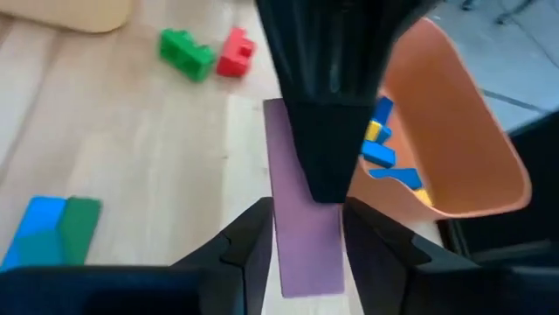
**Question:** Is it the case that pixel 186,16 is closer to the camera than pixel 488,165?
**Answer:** No.

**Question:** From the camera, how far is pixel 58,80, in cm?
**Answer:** Roughly 29.4 cm.

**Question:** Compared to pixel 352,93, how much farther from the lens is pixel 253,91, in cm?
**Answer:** Roughly 29.1 cm.

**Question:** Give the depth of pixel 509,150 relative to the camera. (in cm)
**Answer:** Roughly 32.2 cm.

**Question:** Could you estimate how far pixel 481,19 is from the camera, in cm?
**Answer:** Roughly 281.3 cm.

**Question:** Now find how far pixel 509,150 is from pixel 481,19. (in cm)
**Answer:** Roughly 334.2 cm.

